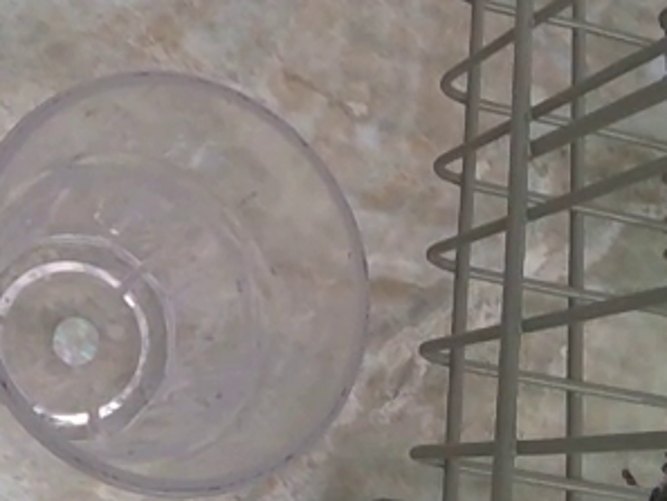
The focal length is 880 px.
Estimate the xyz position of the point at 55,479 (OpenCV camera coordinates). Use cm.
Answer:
(-7.5, 6.2, 23.0)

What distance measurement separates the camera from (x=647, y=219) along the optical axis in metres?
0.36

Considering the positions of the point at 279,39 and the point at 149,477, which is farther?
the point at 279,39

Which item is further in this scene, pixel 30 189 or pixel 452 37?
pixel 452 37

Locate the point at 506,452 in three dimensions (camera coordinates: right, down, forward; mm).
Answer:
(39, 46, 209)

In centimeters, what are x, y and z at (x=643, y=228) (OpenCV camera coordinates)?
(12.2, -0.9, 37.2)

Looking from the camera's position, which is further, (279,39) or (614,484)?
(614,484)

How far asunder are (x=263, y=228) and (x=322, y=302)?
3.0 cm

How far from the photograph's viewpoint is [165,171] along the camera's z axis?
0.27 m

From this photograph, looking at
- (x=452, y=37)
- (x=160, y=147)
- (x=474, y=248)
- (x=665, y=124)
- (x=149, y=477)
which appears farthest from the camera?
(x=665, y=124)

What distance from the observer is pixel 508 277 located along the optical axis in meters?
0.23

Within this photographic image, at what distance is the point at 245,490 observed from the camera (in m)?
0.26

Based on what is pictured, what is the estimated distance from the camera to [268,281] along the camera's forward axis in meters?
0.28

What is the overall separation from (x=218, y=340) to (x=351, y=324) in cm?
4.7

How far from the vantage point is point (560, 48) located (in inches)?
14.89

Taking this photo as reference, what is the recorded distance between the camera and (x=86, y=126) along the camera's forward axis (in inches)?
10.23

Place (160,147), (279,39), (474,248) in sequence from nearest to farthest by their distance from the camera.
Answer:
(160,147)
(279,39)
(474,248)

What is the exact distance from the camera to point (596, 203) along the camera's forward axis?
359 mm

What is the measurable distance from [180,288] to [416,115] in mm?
117

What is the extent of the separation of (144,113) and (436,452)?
13.8 cm

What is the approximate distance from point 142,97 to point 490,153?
13.8 centimetres

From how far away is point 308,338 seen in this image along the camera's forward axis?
0.28 meters

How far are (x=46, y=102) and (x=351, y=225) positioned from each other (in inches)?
4.28
